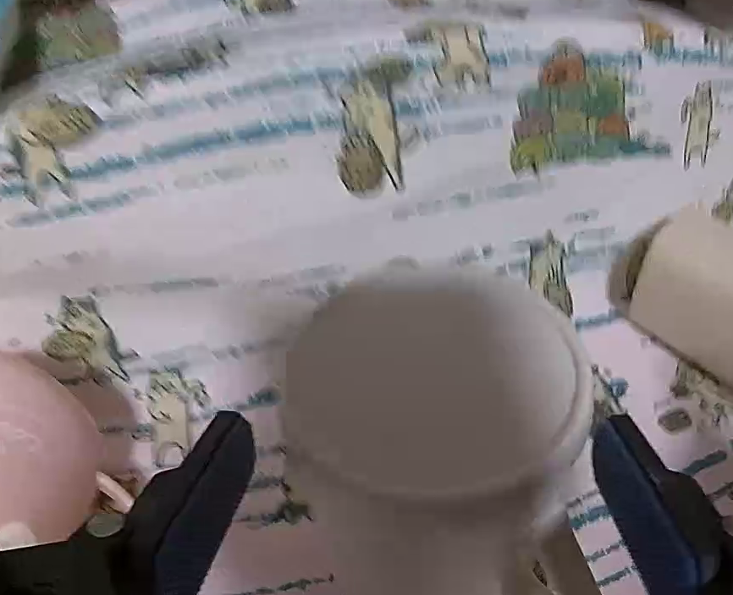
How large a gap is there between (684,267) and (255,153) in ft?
0.666

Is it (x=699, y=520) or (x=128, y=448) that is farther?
(x=128, y=448)

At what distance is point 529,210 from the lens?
24.8 centimetres

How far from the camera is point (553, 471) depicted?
9.5cm

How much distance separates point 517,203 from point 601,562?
169 mm

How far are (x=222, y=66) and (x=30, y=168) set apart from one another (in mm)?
85

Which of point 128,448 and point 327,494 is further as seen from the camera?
point 128,448

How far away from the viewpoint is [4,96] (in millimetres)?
190

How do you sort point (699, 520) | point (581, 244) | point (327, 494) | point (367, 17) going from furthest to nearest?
point (581, 244) > point (367, 17) > point (327, 494) > point (699, 520)

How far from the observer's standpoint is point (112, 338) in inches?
8.96

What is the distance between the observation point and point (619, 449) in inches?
3.57

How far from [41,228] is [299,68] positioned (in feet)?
0.400

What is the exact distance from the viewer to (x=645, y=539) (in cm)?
7.3

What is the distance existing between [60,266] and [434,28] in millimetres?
187

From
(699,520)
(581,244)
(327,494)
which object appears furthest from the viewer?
(581,244)

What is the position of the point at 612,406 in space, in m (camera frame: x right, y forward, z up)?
(0.118, 0.228, -0.054)

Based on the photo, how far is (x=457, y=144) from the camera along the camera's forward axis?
216 millimetres

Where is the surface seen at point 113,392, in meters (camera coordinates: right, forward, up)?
(-0.130, 0.241, -0.049)

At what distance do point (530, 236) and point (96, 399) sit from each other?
0.786ft

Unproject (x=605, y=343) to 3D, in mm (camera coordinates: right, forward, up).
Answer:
(128, 260, -26)

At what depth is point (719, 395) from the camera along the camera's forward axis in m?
0.223

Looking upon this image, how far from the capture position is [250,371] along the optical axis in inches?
10.01

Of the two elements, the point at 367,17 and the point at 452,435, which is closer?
the point at 452,435
